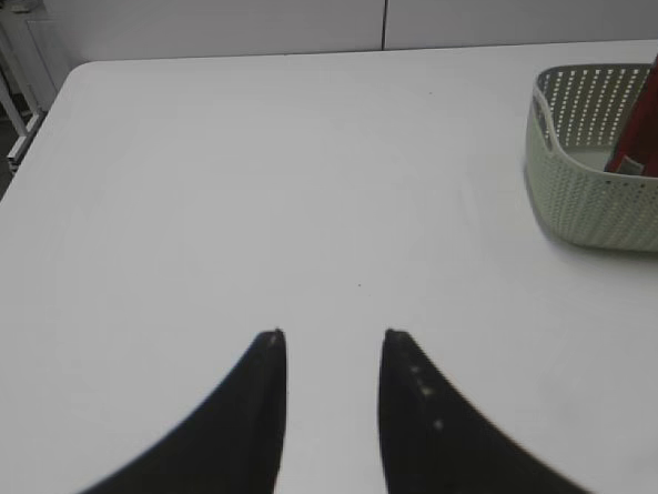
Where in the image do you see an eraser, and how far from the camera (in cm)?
No eraser in view, so I can't say.

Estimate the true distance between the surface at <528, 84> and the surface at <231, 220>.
The real-world distance between the surface at <528, 84> and the surface at <231, 220> is approximately 37.6 cm.

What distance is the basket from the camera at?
In camera coordinates, the basket has a depth of 38.7 cm.

